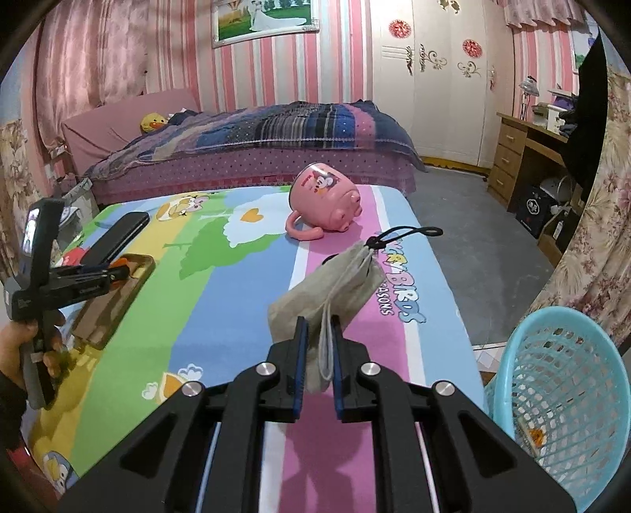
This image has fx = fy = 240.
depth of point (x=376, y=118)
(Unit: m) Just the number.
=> 0.973
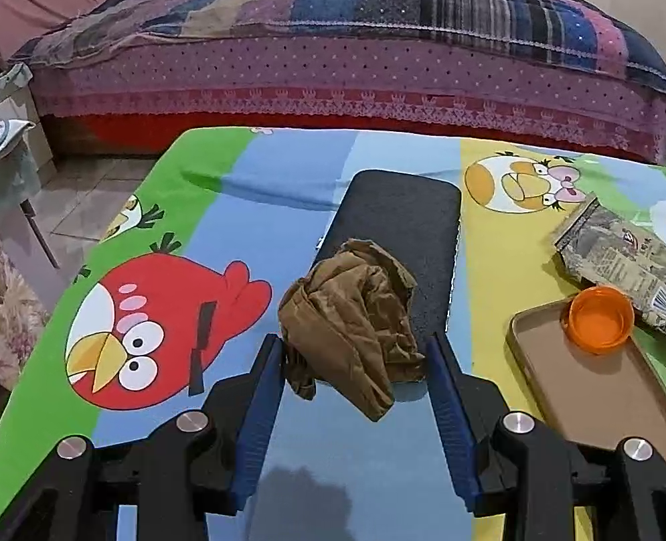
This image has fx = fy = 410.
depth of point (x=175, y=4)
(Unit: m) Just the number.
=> 1.058
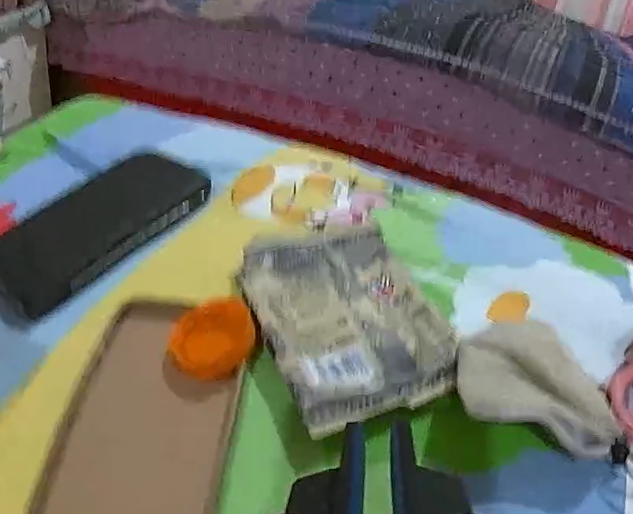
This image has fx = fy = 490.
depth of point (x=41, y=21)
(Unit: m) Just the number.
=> 1.305
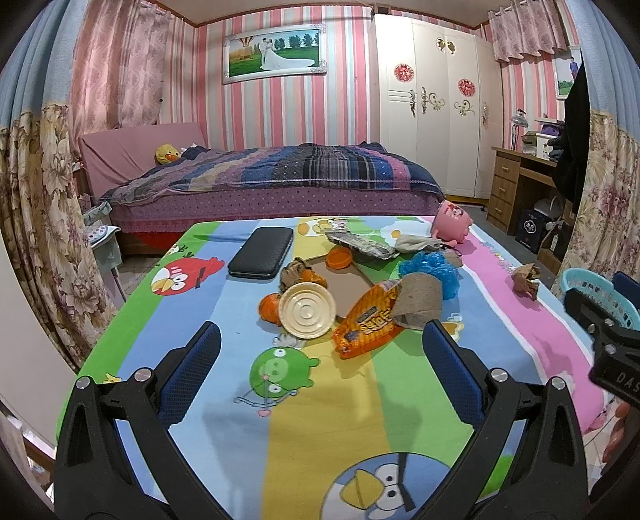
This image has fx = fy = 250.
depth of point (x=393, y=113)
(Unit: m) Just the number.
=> 2.120
